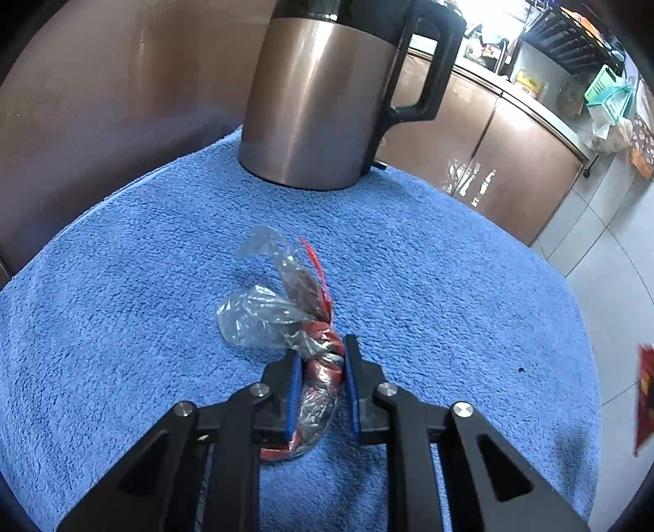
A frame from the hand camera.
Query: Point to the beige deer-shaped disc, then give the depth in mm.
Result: not in frame
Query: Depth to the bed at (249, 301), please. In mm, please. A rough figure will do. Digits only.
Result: no bed in view
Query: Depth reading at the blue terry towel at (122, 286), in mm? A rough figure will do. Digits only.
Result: 121
